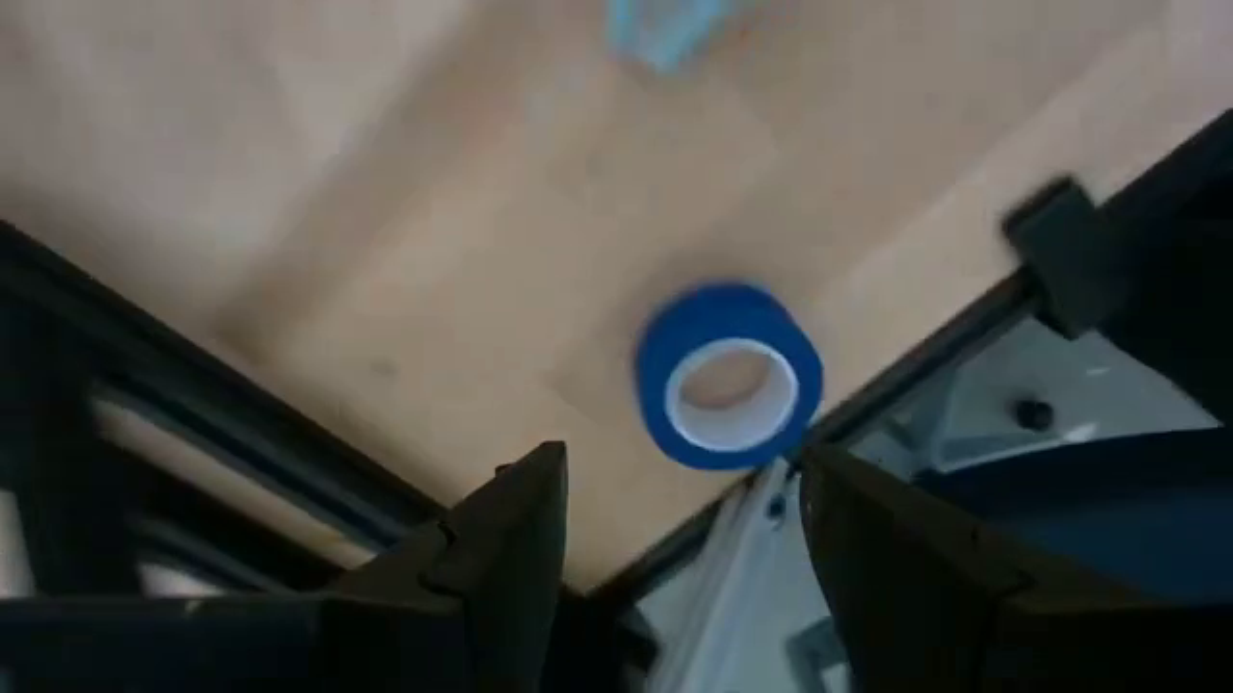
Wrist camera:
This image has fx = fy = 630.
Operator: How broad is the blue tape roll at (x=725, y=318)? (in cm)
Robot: 6.2
